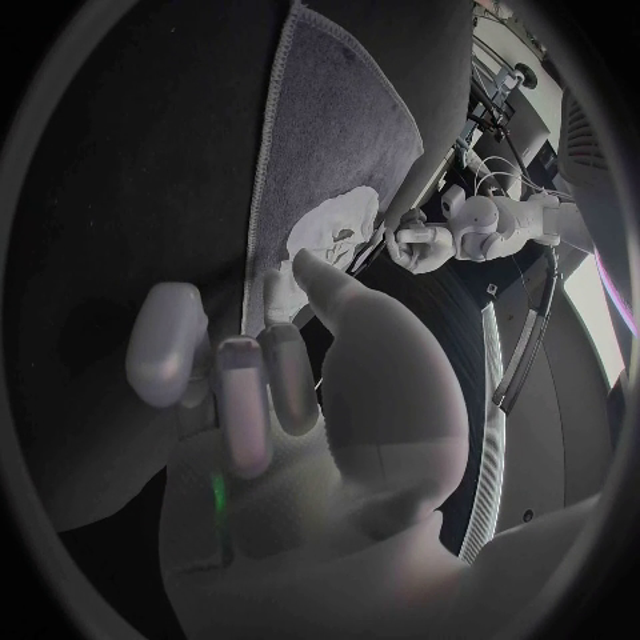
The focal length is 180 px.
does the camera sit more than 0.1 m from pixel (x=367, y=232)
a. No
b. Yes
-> b. Yes
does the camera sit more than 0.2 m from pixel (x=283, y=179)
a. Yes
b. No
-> b. No
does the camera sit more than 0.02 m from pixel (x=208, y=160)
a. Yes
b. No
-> a. Yes
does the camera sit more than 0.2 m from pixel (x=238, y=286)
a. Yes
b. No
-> b. No
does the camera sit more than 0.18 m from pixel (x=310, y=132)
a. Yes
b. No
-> b. No
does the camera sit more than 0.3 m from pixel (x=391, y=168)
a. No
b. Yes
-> a. No
